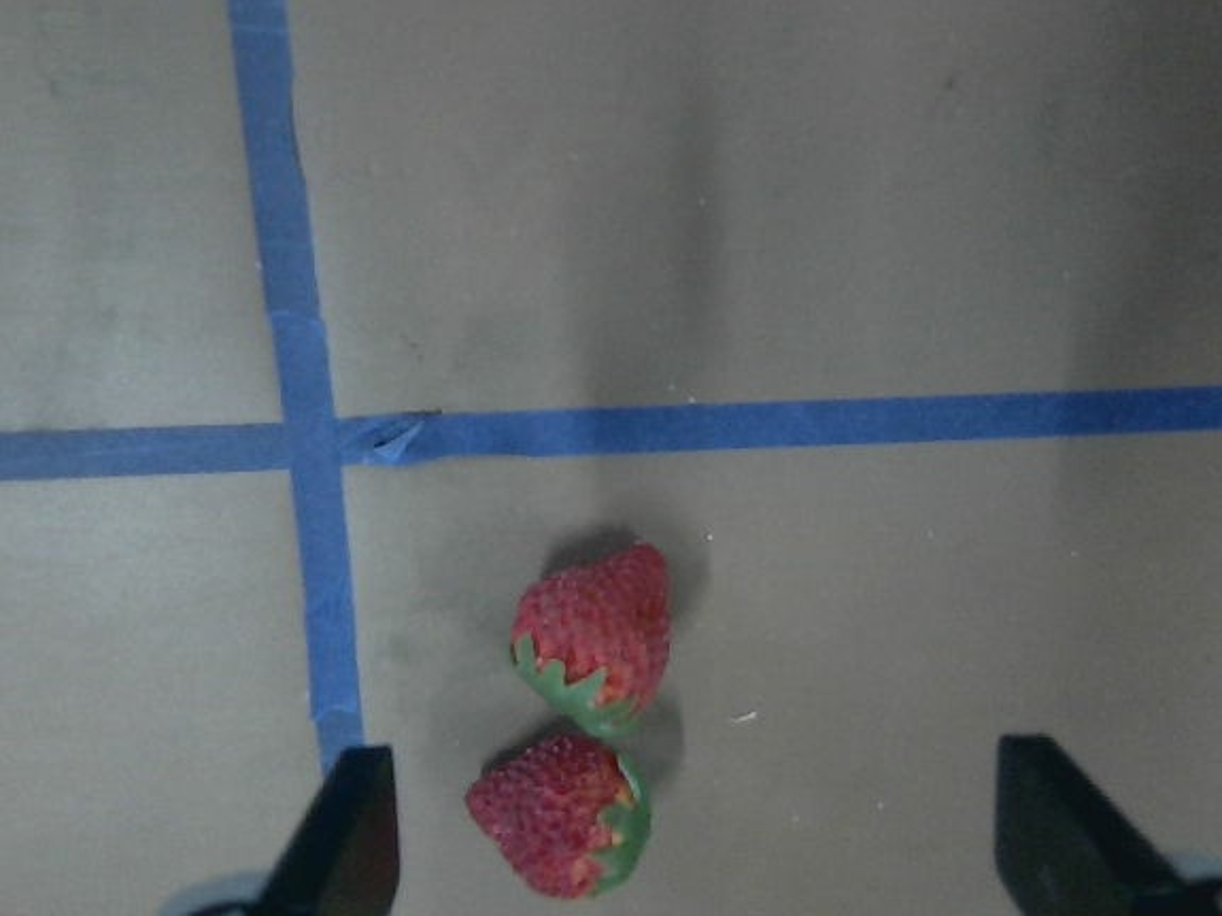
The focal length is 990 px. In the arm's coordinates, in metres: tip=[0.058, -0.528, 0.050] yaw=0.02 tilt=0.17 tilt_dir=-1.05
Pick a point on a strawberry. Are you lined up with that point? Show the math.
Strawberry: pixel (562, 808)
Where the gripper would land: (666, 672)
Gap right in the image ≈ -0.022 m
Gap up in the image ≈ -0.031 m
Image right, in the arm's axes = (cos(yaw), sin(yaw)) = (cos(0.02), sin(0.02)) = (1.000, 0.020)
Image up, in the arm's axes = (-sin(yaw), cos(yaw)) = (-0.020, 1.000)
Move = gap right · image right + gap up · image up = -0.022 · (1.000, 0.020) + (-0.031) · (-0.020, 1.000) = (-0.021, -0.031) m
Target = tip + move = (0.058, -0.528) + (-0.021, -0.031) = (0.037, -0.559) m
Length of the move = √((-0.021)² + (-0.031)²) = 0.037 m
Lined up (within 0.02 m)? 0.037 ≥ 0.02, so no
